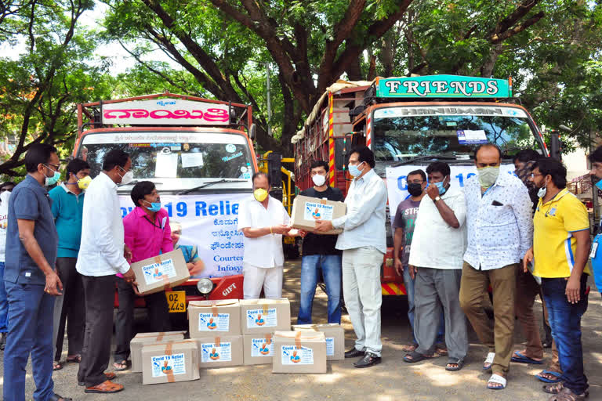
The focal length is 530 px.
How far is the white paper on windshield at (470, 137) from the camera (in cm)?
649.6
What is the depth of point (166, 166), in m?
6.297
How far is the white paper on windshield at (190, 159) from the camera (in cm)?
635.9
